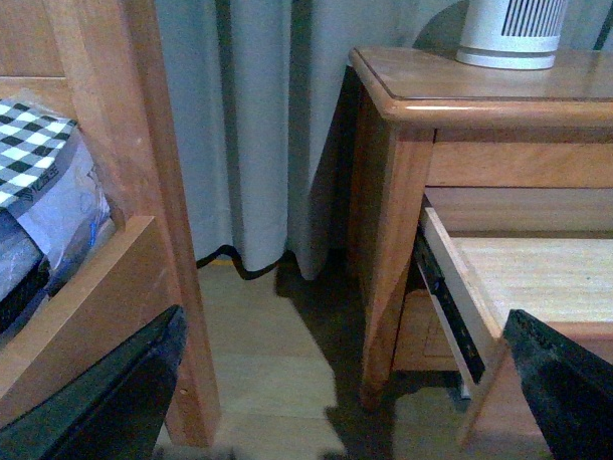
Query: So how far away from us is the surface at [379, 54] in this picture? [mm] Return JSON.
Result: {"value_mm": 606}
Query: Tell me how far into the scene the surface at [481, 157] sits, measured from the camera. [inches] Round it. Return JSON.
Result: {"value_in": 16}
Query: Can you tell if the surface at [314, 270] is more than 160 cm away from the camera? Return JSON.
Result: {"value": false}
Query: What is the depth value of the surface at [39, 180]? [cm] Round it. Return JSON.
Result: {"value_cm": 27}
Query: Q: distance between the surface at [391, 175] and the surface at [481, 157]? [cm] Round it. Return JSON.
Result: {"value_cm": 9}
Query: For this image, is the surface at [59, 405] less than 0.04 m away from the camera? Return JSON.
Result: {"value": false}
